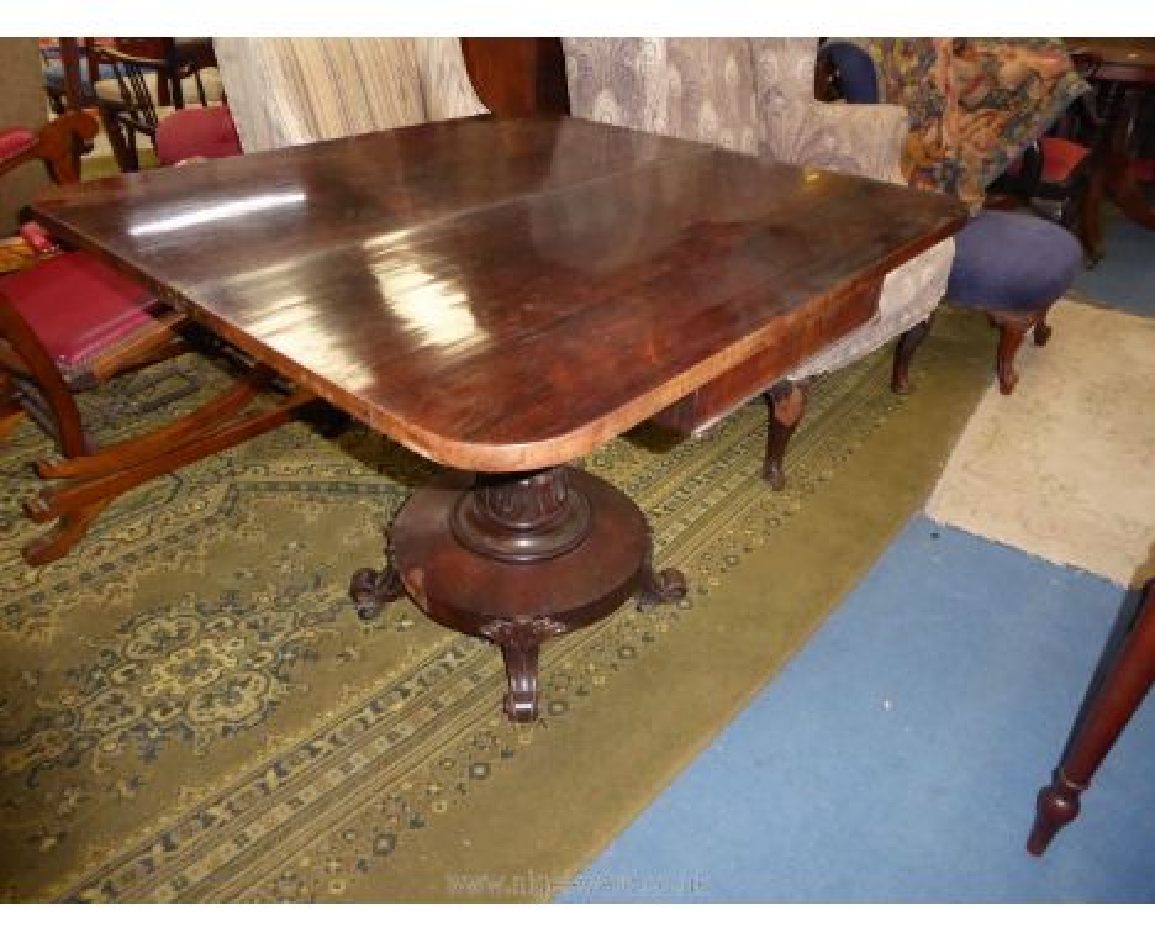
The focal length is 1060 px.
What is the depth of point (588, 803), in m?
1.765
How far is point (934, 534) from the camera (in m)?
2.347
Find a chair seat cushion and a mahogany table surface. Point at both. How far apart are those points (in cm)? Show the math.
Chair seat cushion: at (1013, 262), depth ≈ 267.2 cm
Mahogany table surface: at (499, 267), depth ≈ 158.9 cm
Offset across the image ≈ 123.6 cm
Depth offset = 267.2 - 158.9 = 108.3 cm
Total distance = sqrt(offset across the image^2 + depth offset^2) = sqrt(123.6^2 + 108.3^2) = 164.3 cm
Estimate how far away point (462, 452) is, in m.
1.246
